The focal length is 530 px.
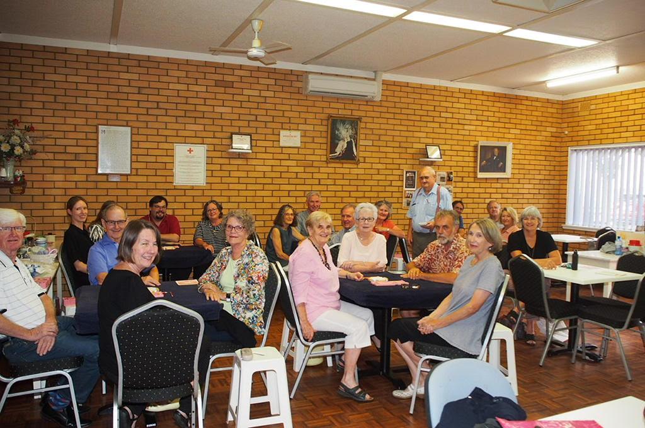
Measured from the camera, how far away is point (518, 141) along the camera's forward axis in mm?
8875

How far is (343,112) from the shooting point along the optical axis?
751 cm

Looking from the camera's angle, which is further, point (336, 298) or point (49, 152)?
point (49, 152)

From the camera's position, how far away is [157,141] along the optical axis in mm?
6508

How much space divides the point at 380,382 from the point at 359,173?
4.07 m

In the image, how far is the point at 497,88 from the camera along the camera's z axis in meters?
8.62

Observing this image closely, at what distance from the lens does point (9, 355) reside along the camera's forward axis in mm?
2992

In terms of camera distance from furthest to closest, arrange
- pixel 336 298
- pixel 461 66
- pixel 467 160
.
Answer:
pixel 467 160, pixel 461 66, pixel 336 298

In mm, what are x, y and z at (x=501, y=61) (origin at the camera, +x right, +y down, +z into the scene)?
(2305, -1972, 6812)

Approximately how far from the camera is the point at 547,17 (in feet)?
16.1

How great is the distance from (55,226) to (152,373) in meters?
4.33

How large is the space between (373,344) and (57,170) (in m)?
4.10

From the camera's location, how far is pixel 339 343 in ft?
14.7

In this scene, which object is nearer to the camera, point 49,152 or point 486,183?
point 49,152

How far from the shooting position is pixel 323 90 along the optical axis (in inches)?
280

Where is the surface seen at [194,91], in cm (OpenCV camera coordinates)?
(-160, -154, 664)

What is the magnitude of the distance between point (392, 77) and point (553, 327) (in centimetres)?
448

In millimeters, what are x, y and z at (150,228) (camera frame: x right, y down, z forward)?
(-947, 78, 2900)

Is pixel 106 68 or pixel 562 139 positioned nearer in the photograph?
pixel 106 68

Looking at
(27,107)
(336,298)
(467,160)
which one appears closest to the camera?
(336,298)

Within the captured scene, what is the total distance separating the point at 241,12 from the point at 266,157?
245 centimetres

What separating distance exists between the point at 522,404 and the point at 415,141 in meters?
4.96

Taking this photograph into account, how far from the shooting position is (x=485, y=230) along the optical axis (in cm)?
349
